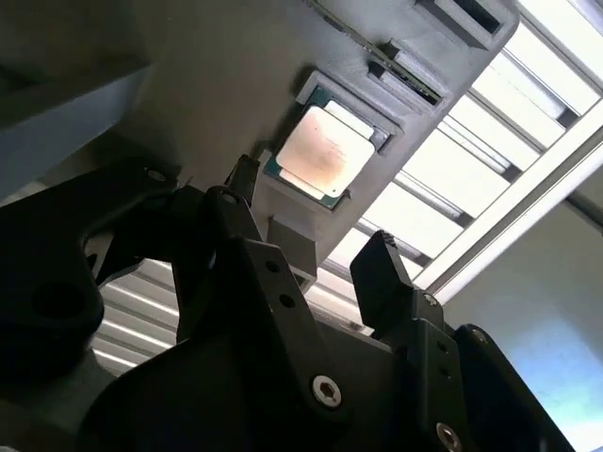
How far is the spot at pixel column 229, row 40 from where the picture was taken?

About 7.1 in from the camera.

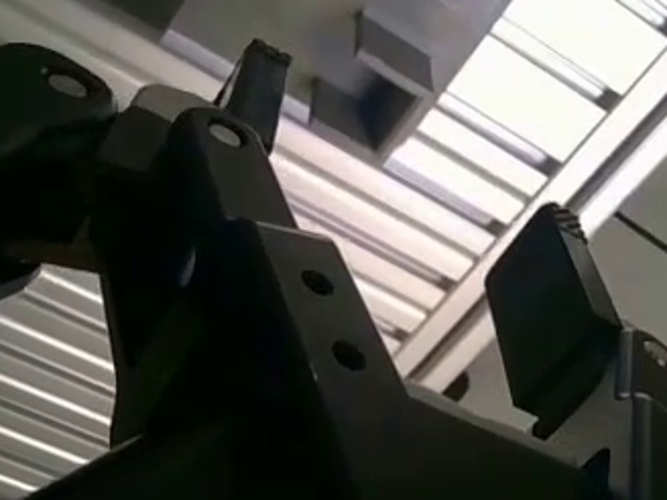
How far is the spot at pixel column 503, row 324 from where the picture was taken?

About 5.7 in from the camera.

